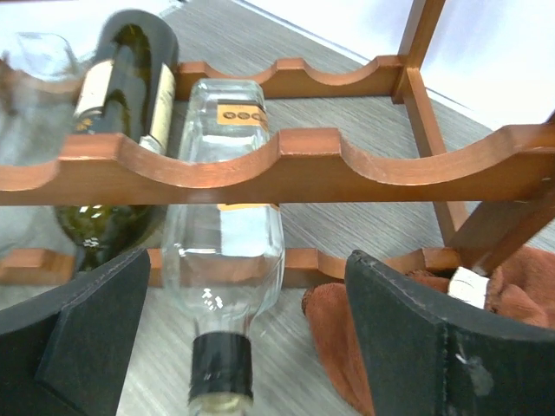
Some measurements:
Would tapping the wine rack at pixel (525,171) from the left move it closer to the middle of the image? No.
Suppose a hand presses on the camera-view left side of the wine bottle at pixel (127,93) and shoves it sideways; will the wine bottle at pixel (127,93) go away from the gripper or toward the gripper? Toward the gripper.
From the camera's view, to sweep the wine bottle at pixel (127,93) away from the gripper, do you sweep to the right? No.
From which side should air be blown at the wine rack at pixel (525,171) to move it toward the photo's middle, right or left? Right.
